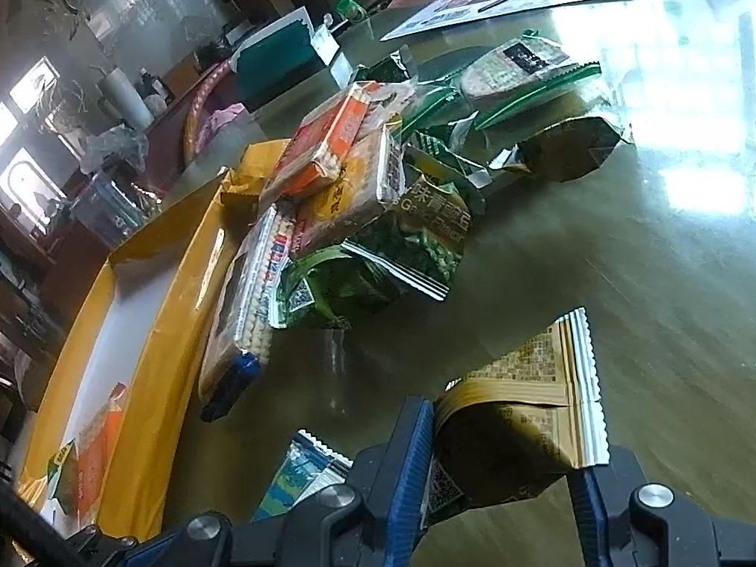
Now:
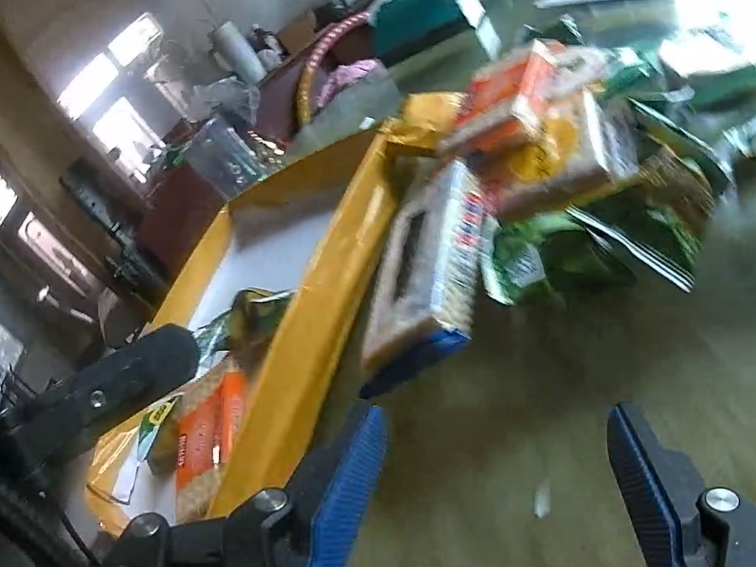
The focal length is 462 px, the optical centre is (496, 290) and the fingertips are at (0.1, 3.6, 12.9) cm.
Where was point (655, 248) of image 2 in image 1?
[414, 267]
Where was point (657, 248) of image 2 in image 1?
[416, 267]
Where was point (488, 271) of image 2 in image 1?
[273, 303]
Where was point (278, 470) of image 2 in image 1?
[145, 489]
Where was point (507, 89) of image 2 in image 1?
[318, 134]
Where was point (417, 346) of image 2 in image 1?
[230, 372]
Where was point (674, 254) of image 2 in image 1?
[431, 270]
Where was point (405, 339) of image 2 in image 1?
[221, 367]
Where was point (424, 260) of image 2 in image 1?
[237, 297]
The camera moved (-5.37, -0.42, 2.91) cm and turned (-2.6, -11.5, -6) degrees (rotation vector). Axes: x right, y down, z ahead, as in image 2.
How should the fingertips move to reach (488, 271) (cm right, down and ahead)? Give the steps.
Same point in image 1: (273, 303)
Lens distortion: too large to triangulate
Estimated depth ≈ 16.6 cm
Right of the camera = (x − centre x) × depth / focal length = (488 − 496) × 16.6 / 462 = -0.3 cm
Down from the camera = (y − centre y) × depth / focal length = (271 − 290) × 16.6 / 462 = -0.7 cm
Offset = (right, down, depth) − fingertips = (-0.3, -0.7, 16.6) − (0.1, 3.6, 12.9) = (-0.4, -4.3, 3.7) cm
Between the fingers? no
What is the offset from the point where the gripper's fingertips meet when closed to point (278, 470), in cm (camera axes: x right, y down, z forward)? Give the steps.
Same point in image 1: (145, 489)
Lens distortion: too large to triangulate
Estimated depth ≈ 17.9 cm
Right of the camera ≈ -9.8 cm
Down from the camera ≈ 8.1 cm
Offset = (right, down, depth) − fingertips = (-9.8, 8.1, 17.9) − (0.1, 3.6, 12.9) = (-9.9, 4.5, 5.0) cm
Between the fingers? no
